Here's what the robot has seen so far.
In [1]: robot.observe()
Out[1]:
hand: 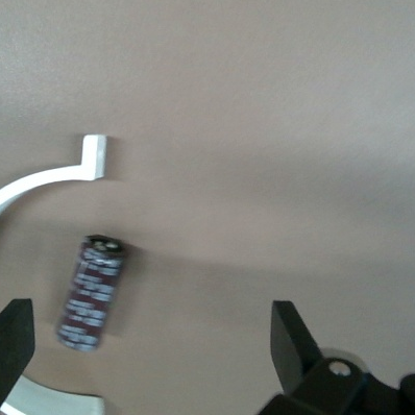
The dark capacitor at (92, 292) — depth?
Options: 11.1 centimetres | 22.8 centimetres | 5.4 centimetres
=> 22.8 centimetres
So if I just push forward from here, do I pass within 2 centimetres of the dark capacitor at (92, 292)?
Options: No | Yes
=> No
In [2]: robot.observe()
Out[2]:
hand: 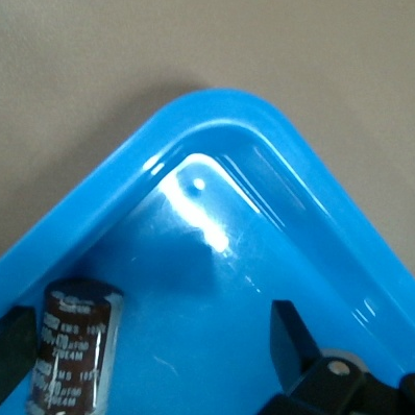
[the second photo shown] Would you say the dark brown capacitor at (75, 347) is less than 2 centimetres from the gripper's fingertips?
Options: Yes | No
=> No
